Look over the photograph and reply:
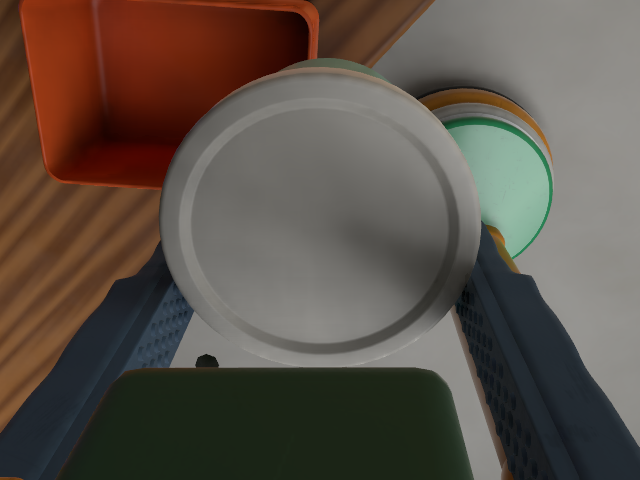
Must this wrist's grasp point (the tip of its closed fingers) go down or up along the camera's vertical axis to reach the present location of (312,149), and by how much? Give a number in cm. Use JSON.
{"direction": "up", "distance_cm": 1.9}

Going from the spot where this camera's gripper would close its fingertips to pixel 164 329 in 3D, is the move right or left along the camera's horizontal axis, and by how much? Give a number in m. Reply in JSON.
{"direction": "left", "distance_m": 0.037}

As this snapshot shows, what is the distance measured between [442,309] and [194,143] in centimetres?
6.8

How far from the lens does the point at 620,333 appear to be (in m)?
1.50

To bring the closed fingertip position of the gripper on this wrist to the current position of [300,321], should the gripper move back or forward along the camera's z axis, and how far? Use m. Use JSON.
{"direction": "back", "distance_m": 0.034}

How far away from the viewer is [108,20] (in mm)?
454

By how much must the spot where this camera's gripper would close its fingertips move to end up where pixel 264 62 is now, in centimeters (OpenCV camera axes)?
(-4.9, -15.0, 29.6)

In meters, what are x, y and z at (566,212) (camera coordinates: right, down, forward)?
(0.608, -0.068, 1.358)

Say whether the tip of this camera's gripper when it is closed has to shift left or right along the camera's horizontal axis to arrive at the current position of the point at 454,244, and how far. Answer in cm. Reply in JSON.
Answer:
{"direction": "right", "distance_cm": 2.8}

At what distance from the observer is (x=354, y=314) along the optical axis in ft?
0.44

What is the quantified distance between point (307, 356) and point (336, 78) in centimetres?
6.7

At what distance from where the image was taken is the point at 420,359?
5.135 feet

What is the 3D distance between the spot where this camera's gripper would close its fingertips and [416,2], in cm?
34.3

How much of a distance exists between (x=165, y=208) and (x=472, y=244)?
0.07 m

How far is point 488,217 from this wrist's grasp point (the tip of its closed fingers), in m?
1.05

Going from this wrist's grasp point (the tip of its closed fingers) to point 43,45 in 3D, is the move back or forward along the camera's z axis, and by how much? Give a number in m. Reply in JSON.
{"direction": "forward", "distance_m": 0.212}

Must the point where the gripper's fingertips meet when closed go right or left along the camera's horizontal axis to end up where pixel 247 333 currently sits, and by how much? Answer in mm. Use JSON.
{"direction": "left", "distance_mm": 20}

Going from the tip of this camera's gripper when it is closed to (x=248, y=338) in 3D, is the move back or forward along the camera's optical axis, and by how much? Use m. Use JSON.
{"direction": "back", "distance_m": 0.034}

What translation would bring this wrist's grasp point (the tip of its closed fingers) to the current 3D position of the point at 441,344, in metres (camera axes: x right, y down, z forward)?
(0.338, 0.292, 1.372)

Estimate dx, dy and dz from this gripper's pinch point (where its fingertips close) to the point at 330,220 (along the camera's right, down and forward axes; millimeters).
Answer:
(1, -5, -46)
